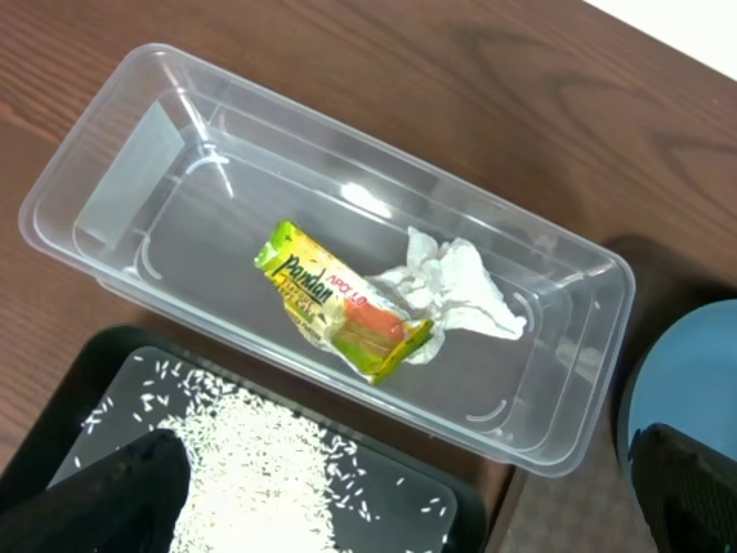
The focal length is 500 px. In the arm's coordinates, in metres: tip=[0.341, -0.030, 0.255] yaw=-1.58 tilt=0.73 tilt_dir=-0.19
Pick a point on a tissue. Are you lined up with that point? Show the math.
Tissue: at (441, 286)
Spot straight below the gripper: (340, 421)
Error right in the picture ≈ 0.062 m
Error up in the picture ≈ 0.090 m
Picture right, in the arm's axes = (cos(yaw), sin(yaw)) = (cos(-1.58), sin(-1.58)) = (-0.009, -1.000)
Picture up, in the arm's axes = (-sin(yaw), cos(yaw)) = (1.000, -0.009)
Move = error right × picture right + error up × picture up = 0.062 × (-0.009, -1.000) + 0.090 × (1.000, -0.009) = (0.089, -0.063) m
New position = tip + move = (0.341, -0.030) + (0.089, -0.063) = (0.430, -0.093) m
Length of the move = √(0.089² + (-0.063)²) = 0.109 m
Lined up (within 0.02 m)? 0.109 ≥ 0.02, so no
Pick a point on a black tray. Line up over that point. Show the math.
Black tray: at (120, 354)
Spot straight below the gripper: (340, 421)
Error right in the picture ≈ -0.149 m
Error up in the picture ≈ 0.042 m
Picture right, in the arm's axes = (cos(yaw), sin(yaw)) = (cos(-1.58), sin(-1.58)) = (-0.009, -1.000)
Picture up, in the arm's axes = (-sin(yaw), cos(yaw)) = (1.000, -0.009)
Move = error right × picture right + error up × picture up = -0.149 × (-0.009, -1.000) + 0.042 × (1.000, -0.009) = (0.043, 0.149) m
New position = tip + move = (0.341, -0.030) + (0.043, 0.149) = (0.384, 0.119) m
Length of the move = √(0.043² + 0.149²) = 0.155 m
Lined up to begin with (within 0.02 m)? 0.155 ≥ 0.02, so no
